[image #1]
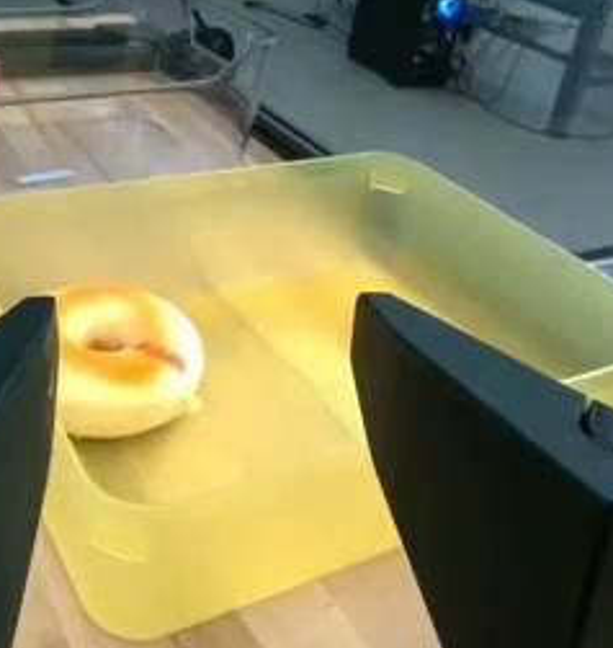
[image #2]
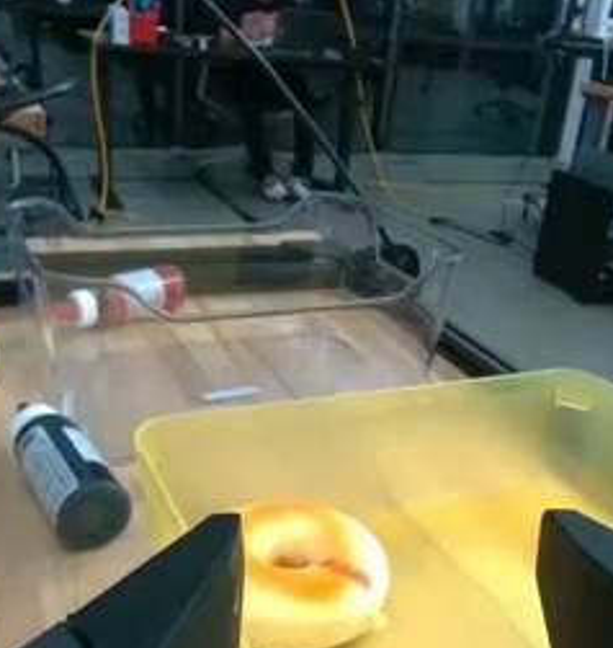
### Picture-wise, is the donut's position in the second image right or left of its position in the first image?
right

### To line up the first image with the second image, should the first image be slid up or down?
down

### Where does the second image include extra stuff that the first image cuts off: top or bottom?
top

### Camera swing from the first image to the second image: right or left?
left

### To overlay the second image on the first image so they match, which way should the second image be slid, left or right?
left

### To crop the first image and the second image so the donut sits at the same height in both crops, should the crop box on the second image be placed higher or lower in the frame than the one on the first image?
lower

